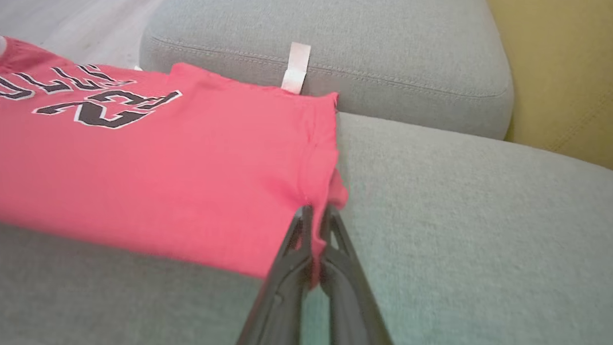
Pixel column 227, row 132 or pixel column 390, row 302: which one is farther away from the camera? Pixel column 227, row 132.
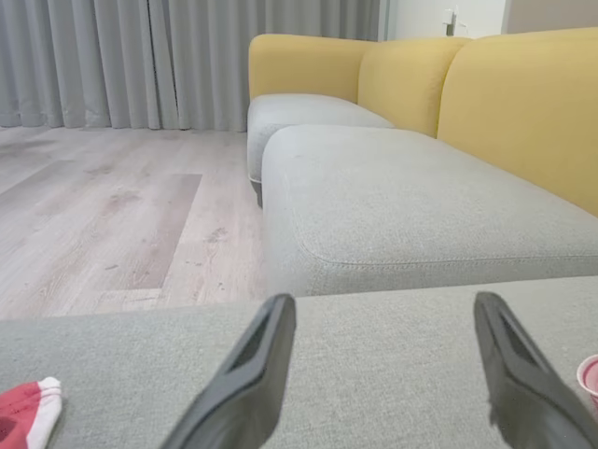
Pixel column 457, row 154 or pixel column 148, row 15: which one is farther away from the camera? Pixel column 148, row 15.
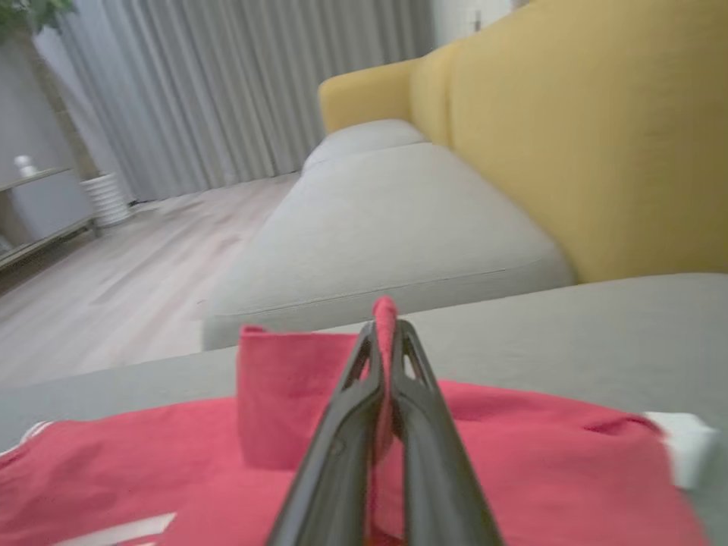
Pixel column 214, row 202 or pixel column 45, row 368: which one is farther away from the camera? Pixel column 214, row 202.
